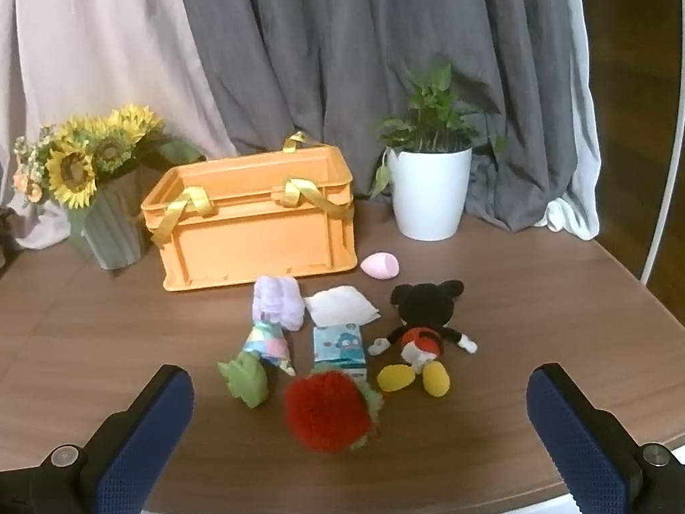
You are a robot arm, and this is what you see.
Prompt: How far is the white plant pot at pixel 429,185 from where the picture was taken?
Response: around 62.3 cm

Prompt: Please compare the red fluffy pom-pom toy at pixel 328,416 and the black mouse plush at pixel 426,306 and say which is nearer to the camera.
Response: the red fluffy pom-pom toy

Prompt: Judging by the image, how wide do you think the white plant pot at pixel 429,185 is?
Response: around 11.9 cm

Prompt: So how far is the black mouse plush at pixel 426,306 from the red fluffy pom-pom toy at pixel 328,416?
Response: around 18.8 cm

